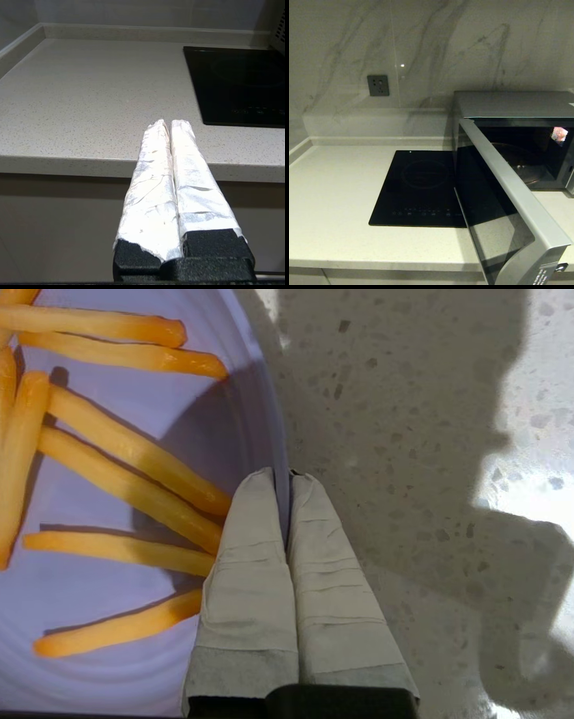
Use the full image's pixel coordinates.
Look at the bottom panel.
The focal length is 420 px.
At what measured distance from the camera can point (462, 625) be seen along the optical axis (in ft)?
0.431

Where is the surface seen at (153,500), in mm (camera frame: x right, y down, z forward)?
(-47, -1, 144)

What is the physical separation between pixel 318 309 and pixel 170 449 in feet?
0.217

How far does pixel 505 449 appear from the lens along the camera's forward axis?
122 mm

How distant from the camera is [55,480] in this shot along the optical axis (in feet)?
0.529

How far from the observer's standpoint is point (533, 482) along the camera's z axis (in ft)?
0.395

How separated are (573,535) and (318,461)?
0.236ft

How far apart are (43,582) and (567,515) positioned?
18.9 centimetres

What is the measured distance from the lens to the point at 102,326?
14.1cm

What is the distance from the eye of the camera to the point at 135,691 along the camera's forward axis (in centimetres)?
16.0

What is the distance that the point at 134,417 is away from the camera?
0.148m

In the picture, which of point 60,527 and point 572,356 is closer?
point 572,356

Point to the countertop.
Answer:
(407, 434)

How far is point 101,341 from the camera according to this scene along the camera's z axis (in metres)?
0.144

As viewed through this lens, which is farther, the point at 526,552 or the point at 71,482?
the point at 71,482

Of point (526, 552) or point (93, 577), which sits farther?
point (93, 577)

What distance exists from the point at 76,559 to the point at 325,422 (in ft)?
0.377

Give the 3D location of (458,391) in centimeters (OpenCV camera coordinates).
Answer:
(4.8, -3.2, 12.4)
